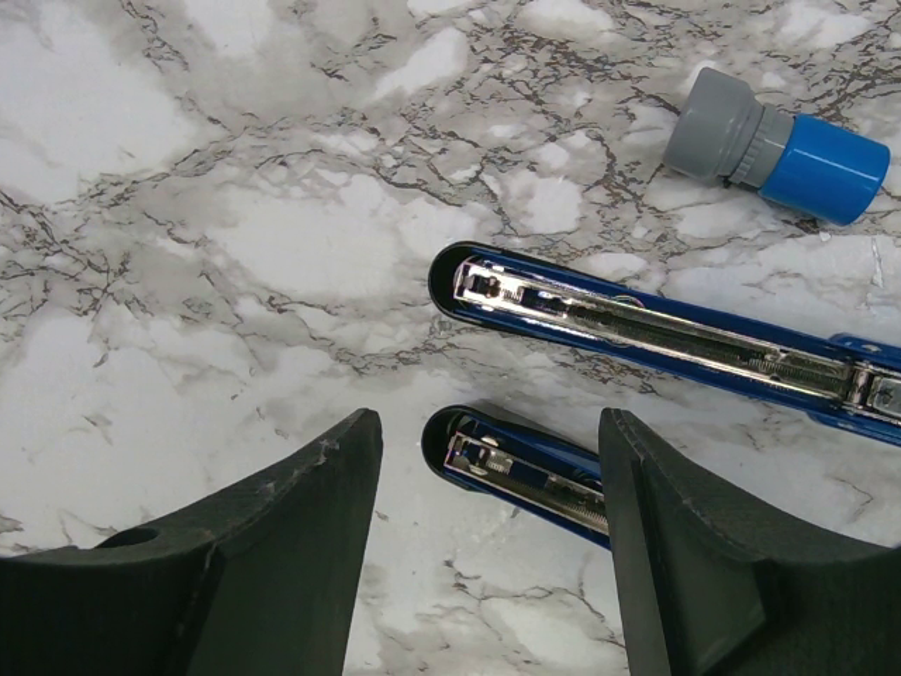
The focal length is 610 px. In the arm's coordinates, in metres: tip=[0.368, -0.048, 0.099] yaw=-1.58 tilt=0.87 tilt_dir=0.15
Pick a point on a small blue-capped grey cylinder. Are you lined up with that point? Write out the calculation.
Small blue-capped grey cylinder: pixel (813, 165)
Where the gripper would land if lowered straight down: (541, 391)
Error right in the picture ≈ 0.088 m
Error up in the picture ≈ 0.073 m
Picture right, in the arm's axes = (cos(yaw), sin(yaw)) = (cos(-1.58), sin(-1.58)) = (-0.009, -1.000)
Picture up, in the arm's axes = (-sin(yaw), cos(yaw)) = (1.000, -0.009)
Move = error right × picture right + error up × picture up = 0.088 × (-0.009, -1.000) + 0.073 × (1.000, -0.009) = (0.072, -0.089) m
New position = tip + move = (0.368, -0.048) + (0.072, -0.089) = (0.440, -0.137) m
Length of the move = √(0.072² + (-0.089)²) = 0.114 m
Lined up (within 0.02 m)? 0.114 ≥ 0.02, so no
